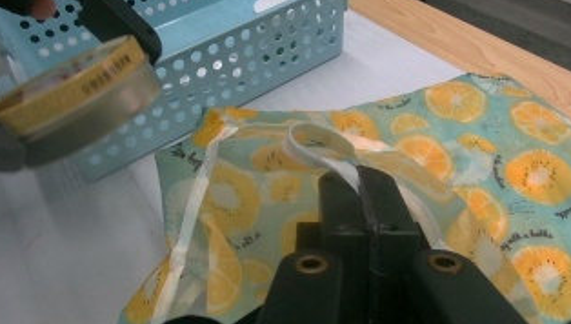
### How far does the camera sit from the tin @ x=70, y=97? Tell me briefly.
I'd estimate 14.1 cm.

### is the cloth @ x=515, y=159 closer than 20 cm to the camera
No.

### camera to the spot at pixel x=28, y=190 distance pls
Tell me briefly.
It's roughly 34.7 cm from the lens.

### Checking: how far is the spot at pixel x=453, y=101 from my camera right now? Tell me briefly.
It's 33.3 cm away.

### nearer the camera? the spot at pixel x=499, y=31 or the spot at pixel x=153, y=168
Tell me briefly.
The spot at pixel x=153, y=168 sits closer.

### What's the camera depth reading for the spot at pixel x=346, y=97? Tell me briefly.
Its depth is about 37.1 cm.

